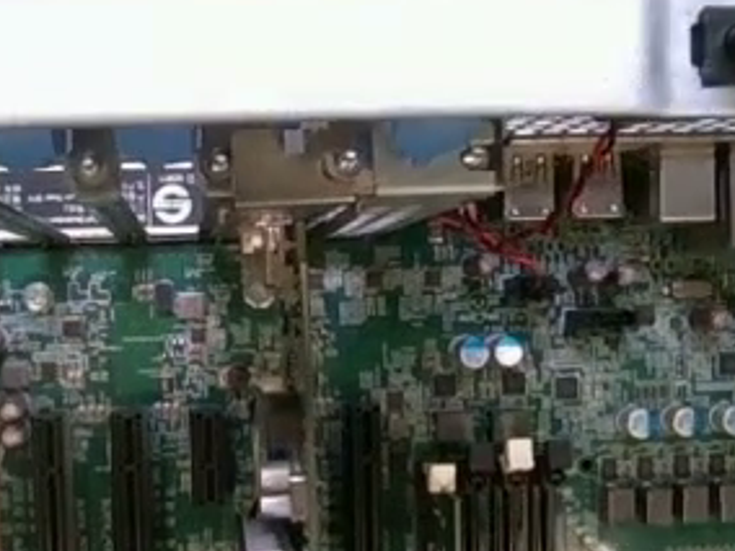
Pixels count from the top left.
<question>Depth reading at the green motherboard at (702, 389)? I need it in centimetres. Reply in plain English.</question>
<answer>29.0 centimeters.</answer>
<question>Looking at this photo, is point (632, 252) farther from the camera than point (436, 138)? True or false?</question>
<answer>True</answer>
<question>Say whether point (661, 200) is located less than 12 centimeters from the camera that shot this. True or false?</question>
<answer>False</answer>
<question>Point (84, 477) and point (273, 76): which one is nearer to the camera? Reply in plain English.</question>
<answer>The nearer one is point (273, 76).</answer>
<question>How far apart are the green motherboard at (702, 389) and point (244, 288) in real space, point to point? I need it in centimetres. Reply in plain English.</question>
<answer>Roughly 12.8 centimeters in a straight line.</answer>
<question>What's the depth of point (694, 461) in this frame? I need it in centimetres. Reply in plain English.</question>
<answer>Around 28.9 centimeters.</answer>
<question>How far from the camera would you say point (244, 288) is? I need it in centimetres. Reply in plain English.</question>
<answer>About 27.0 centimeters.</answer>
